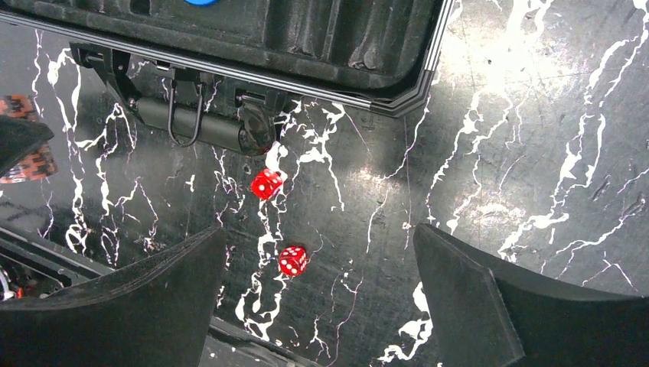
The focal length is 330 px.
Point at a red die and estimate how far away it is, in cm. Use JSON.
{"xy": [266, 183], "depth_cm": 25.0}
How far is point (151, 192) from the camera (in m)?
0.30
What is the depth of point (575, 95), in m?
0.19
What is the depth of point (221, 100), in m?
0.26
